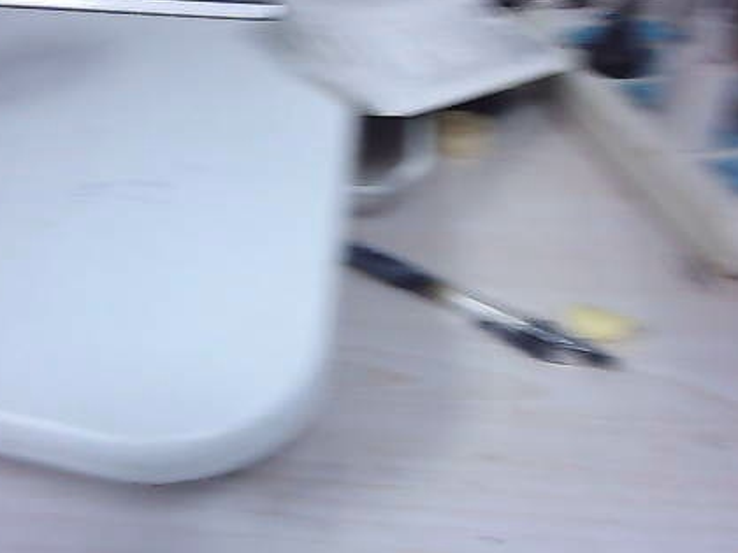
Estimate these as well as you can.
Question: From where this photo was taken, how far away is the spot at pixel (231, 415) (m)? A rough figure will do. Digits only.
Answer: 0.22

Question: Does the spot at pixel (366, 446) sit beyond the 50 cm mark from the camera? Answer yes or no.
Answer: no

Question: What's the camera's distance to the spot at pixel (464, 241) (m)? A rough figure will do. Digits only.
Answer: 0.38

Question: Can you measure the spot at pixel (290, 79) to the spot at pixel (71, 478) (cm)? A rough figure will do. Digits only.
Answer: 22

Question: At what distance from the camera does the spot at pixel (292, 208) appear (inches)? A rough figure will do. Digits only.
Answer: 12

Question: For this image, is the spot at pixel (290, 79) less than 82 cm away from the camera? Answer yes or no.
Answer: yes

